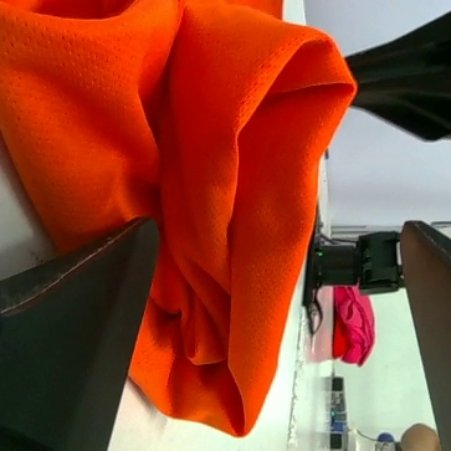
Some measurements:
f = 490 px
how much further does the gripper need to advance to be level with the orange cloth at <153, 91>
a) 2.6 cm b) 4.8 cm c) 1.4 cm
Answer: a) 2.6 cm
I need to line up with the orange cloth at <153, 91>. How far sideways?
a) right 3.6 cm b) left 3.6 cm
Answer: b) left 3.6 cm
